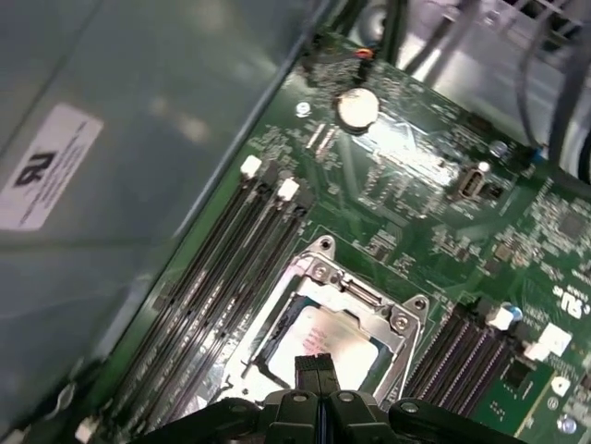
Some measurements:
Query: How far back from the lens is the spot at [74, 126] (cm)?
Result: Approximately 7.8 centimeters.
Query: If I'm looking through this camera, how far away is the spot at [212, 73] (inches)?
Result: The spot at [212, 73] sits about 4.8 inches away.
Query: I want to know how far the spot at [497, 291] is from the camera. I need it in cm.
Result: Around 18.3 centimeters.
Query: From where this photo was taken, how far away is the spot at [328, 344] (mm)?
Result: It's roughly 177 millimeters from the lens.
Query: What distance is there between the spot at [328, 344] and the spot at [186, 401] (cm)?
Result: Close to 7.9 centimeters.
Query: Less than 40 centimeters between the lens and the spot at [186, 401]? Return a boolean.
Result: true
